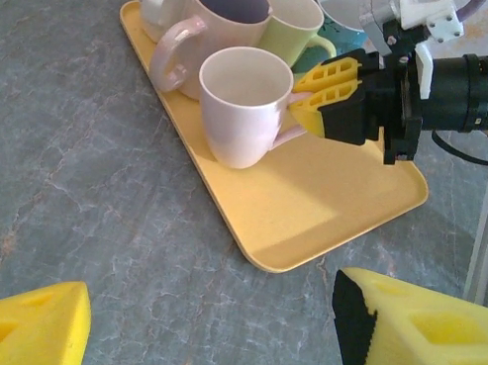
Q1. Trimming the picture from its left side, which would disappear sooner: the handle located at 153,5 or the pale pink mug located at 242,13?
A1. the handle

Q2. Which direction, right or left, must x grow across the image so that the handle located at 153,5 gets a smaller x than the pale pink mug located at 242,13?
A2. right

